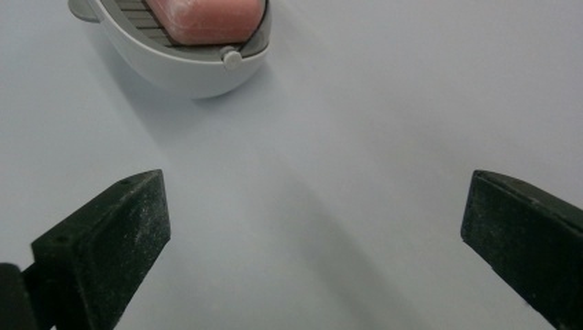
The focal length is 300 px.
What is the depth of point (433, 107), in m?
0.190
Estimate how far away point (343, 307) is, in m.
0.148
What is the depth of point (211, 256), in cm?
15.7
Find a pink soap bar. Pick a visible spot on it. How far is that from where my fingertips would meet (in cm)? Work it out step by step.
Where the fingertips would meet: at (314, 182), depth ≈ 11.2 cm
Pink soap bar: at (201, 22), depth ≈ 14.7 cm
Forward = object depth - fingertip depth = 14.7 - 11.2 = 3.5 cm
Right of the fingertips ≈ -5.3 cm
Down from the fingertips ≈ -7.7 cm
Straight-line distance = √(forward² + right² + down²) = √(3.5² + (-5.3)² + (-7.7)²) = 10.0 cm
